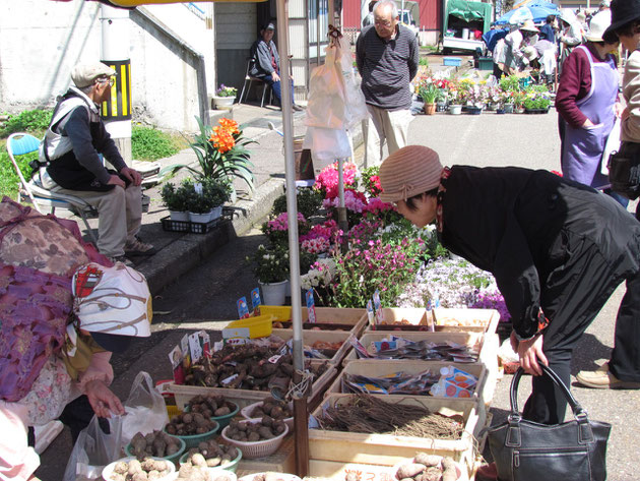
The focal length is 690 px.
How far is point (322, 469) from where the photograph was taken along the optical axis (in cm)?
295

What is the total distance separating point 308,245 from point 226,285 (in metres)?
0.92

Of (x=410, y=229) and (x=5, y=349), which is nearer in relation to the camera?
(x=5, y=349)

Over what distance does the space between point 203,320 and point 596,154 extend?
302 cm

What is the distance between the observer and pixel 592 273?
2.59 m

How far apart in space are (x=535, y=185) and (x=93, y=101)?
3886 millimetres

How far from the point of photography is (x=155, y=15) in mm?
10422

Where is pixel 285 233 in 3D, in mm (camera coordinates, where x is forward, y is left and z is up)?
(5699, 280, 58)

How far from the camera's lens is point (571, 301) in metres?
2.63

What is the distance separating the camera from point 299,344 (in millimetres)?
3176

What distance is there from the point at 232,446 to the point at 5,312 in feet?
3.51

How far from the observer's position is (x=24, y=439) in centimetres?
231

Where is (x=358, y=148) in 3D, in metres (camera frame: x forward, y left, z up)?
(11.34, -0.62, 1.49)

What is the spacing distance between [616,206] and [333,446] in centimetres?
150

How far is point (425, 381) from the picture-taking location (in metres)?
3.45

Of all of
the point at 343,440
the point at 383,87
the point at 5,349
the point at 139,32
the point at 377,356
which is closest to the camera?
the point at 5,349

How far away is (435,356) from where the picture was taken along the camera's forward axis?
3729mm

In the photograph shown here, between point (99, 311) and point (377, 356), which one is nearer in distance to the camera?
point (99, 311)

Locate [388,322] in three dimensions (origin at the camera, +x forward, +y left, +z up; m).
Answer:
(4.35, -0.43, -0.52)

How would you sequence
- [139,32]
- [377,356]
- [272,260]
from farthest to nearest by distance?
[139,32] → [272,260] → [377,356]

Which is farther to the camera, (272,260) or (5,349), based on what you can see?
(272,260)

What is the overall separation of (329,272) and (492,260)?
2.27 meters

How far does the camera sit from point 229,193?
667cm
